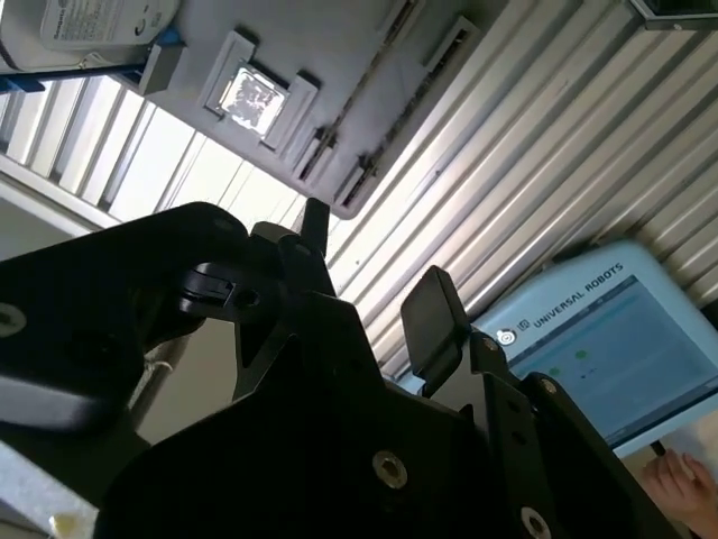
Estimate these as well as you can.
Query: Under 0.06 m from the camera, the point at (232,283)? Yes or no?
Result: No
Query: Under 0.68 m from the camera, the point at (359,224)? Yes or no?
Result: Yes
Query: Under 0.13 m from the camera, the point at (184,26)? Yes or no?
Result: No
Query: Under 0.14 m from the camera, the point at (456,60)? Yes or no?
Result: No
Query: Under 0.13 m from the camera, the point at (677,23)? Yes or no?
Result: No
Query: Under 0.6 m from the camera, the point at (680,484)? Yes or no?
Result: No
